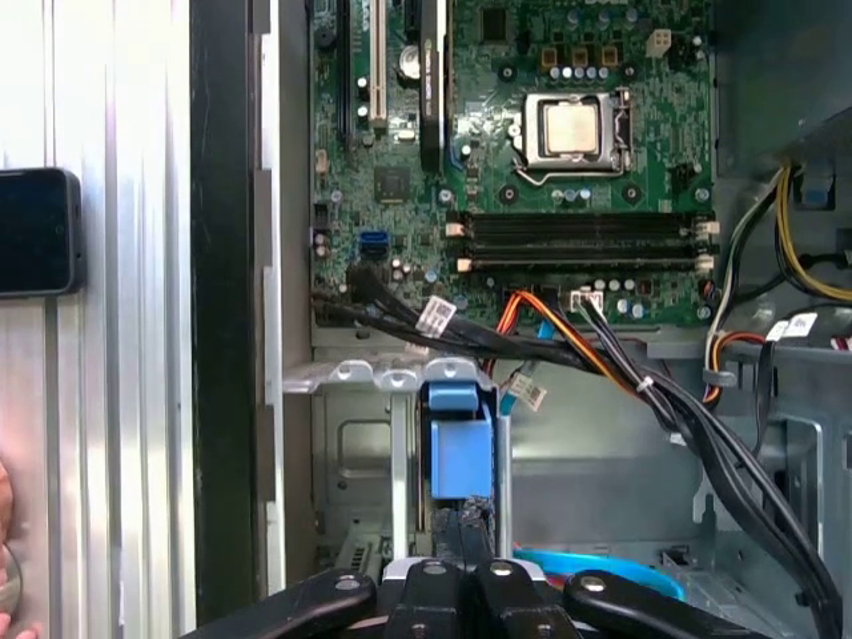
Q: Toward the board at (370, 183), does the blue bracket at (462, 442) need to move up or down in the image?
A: up
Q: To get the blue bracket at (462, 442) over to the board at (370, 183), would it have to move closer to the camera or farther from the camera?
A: farther
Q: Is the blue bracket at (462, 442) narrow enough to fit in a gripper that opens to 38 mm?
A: yes
